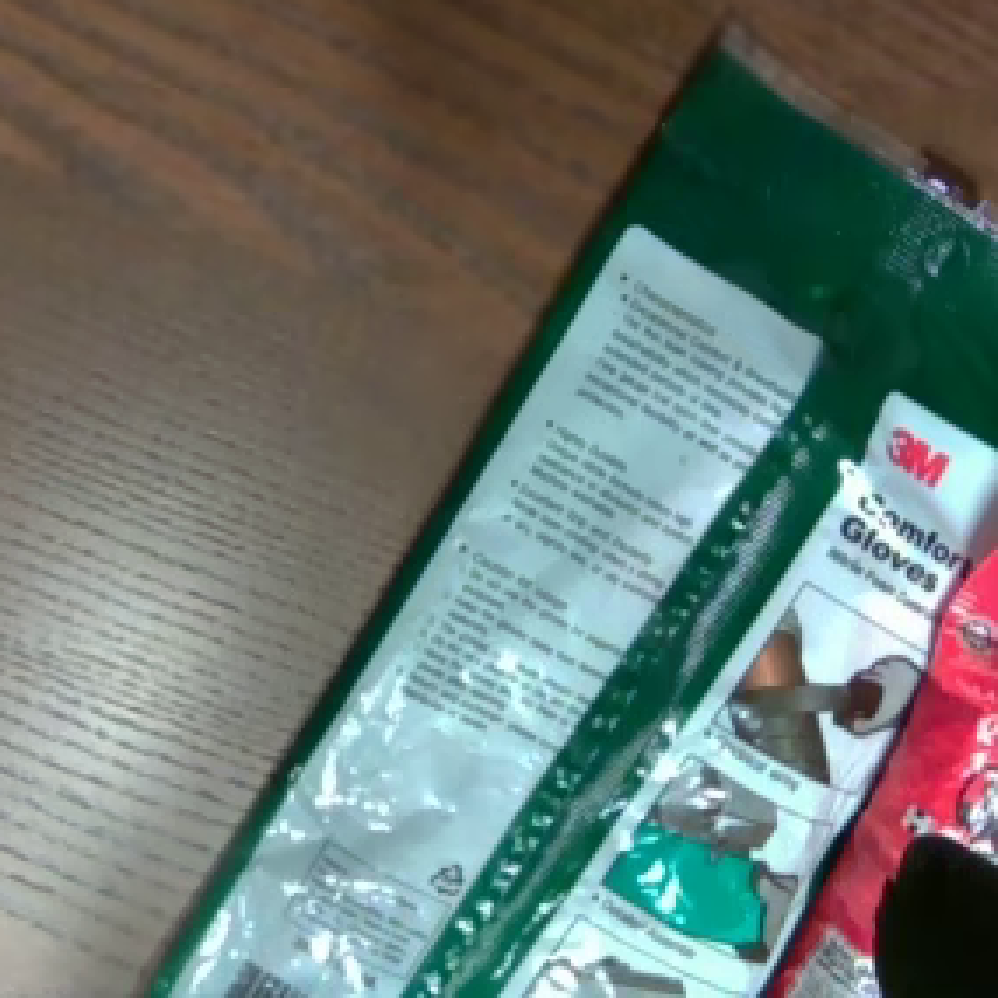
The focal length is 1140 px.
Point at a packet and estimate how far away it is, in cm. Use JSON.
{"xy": [828, 390], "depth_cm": 25.1}
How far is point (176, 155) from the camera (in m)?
0.245
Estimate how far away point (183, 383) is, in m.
0.256
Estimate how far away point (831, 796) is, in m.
0.265
